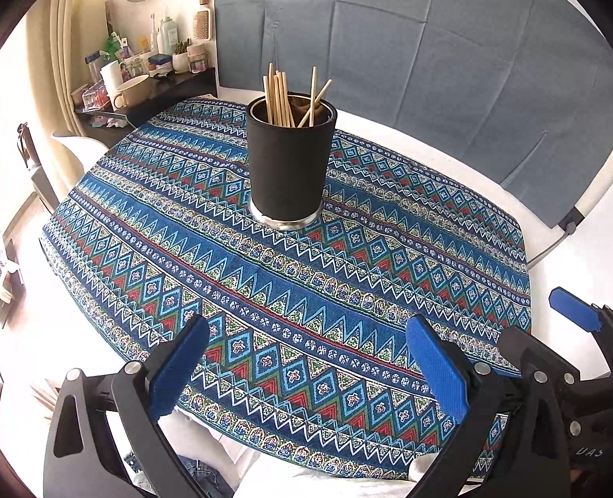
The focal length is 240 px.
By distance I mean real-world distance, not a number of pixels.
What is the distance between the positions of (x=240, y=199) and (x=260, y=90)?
0.47 metres

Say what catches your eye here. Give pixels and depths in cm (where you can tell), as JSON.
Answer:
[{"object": "round white table", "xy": [84, 147]}, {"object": "creased blue backdrop", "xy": [426, 49]}, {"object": "patterned cloth", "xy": [268, 291], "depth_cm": 30.6}, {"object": "wooden chopsticks", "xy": [282, 99], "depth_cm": 27.5}, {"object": "shelf", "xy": [153, 99], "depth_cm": 48.2}, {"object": "black cup", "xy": [290, 164], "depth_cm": 26.8}]

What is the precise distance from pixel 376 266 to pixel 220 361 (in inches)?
9.61

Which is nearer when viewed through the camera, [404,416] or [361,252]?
[404,416]

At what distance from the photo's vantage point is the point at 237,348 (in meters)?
0.26

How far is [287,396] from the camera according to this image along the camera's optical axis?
0.24 meters

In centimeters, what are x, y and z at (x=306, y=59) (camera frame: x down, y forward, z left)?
(-49.2, 49.6, 0.1)

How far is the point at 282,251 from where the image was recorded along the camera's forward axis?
0.34 m

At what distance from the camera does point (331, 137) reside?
10.61 inches

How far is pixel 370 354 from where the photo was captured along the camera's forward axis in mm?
275

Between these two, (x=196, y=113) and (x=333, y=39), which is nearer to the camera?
(x=333, y=39)

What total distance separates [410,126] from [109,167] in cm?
74.4

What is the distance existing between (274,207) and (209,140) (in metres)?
0.28

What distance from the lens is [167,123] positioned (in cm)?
51.0

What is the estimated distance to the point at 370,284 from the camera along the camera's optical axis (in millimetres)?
324

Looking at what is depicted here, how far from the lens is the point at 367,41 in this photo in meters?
0.40

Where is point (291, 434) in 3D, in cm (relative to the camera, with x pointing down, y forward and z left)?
(20.6, 21.4, 1.7)

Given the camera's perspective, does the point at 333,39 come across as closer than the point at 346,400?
No
